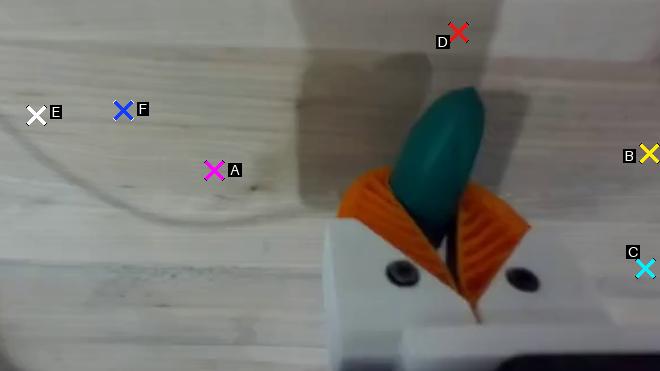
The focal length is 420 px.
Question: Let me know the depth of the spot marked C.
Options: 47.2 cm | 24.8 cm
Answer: 24.8 cm

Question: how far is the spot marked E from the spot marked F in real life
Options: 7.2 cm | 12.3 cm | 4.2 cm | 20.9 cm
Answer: 4.2 cm

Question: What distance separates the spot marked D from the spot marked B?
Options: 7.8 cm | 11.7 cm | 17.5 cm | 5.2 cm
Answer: 11.7 cm

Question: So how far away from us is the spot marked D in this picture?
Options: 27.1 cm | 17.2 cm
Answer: 17.2 cm

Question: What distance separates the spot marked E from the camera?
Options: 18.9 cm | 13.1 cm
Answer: 18.9 cm

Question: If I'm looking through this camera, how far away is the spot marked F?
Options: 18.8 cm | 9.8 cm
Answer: 18.8 cm

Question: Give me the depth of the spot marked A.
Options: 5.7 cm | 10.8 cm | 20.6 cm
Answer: 20.6 cm

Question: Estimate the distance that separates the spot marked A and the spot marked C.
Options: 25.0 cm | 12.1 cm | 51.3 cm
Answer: 25.0 cm

